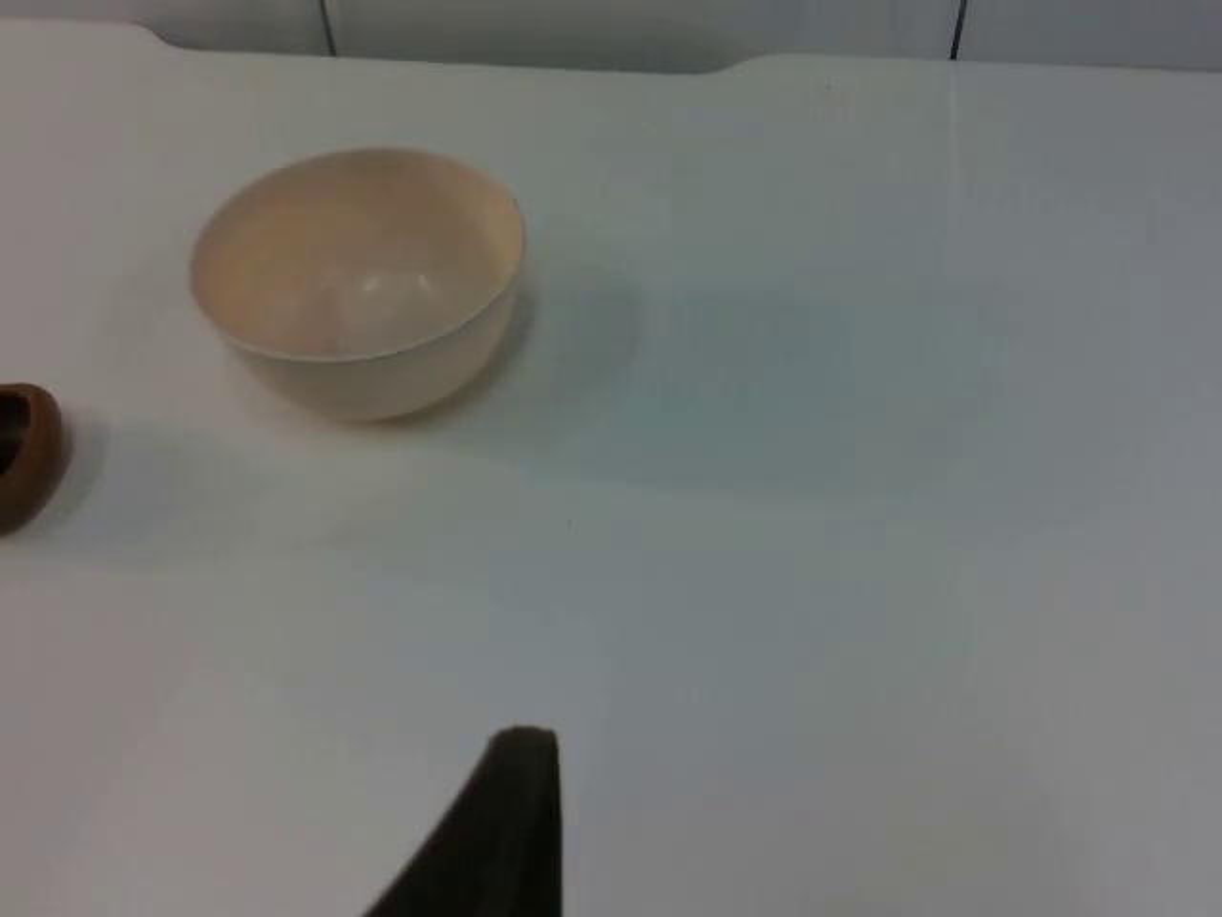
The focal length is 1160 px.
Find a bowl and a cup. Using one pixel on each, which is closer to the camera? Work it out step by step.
Bowl: at (359, 281), depth ≈ 58.5 cm
Cup: at (29, 453), depth ≈ 50.6 cm
Depths: 50.6 < 58.5
Closer to the camera: cup
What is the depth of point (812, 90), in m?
0.702
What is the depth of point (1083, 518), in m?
0.486
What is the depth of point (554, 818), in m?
0.104
